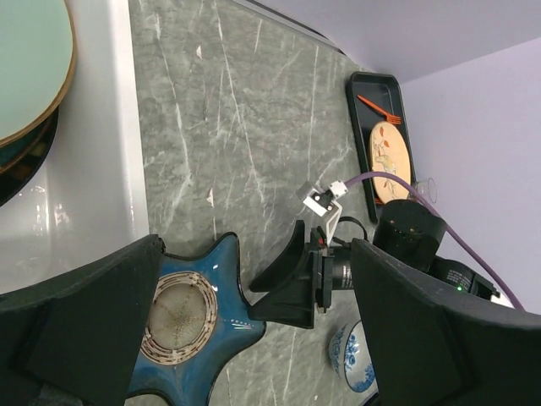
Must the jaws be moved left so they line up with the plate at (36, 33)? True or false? True.
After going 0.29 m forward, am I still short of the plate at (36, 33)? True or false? False.
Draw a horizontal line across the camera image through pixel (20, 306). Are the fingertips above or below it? Above.
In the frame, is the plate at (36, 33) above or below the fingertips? Above.
